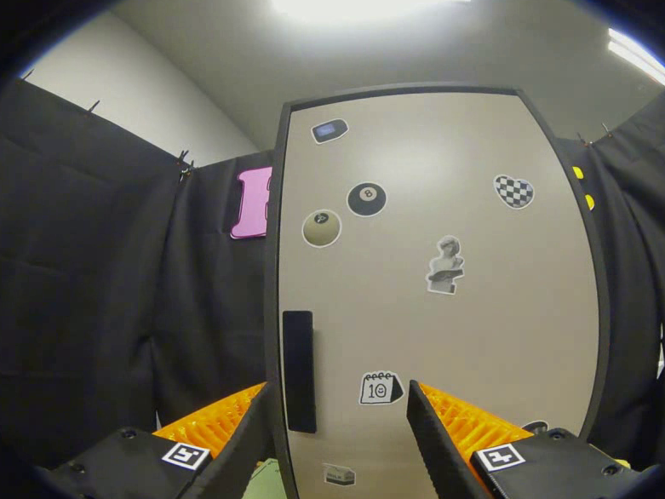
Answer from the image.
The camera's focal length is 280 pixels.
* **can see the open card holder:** No.
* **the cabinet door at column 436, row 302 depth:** 23.9cm.
